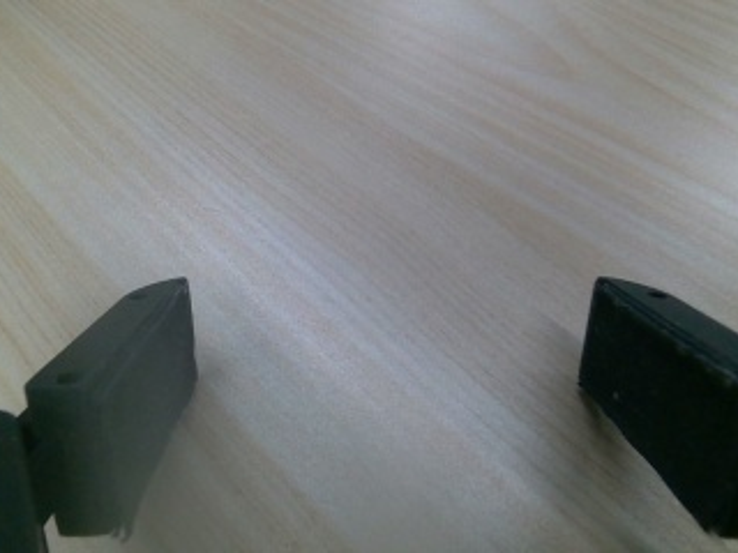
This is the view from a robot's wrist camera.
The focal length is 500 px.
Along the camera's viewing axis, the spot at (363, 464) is 9.5 centimeters out.
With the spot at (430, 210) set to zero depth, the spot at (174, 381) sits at -4.3 centimeters.
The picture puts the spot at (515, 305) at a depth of 11.2 centimeters.
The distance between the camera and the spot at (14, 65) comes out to 14.5 centimeters.
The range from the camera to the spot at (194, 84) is 14.3 centimeters.
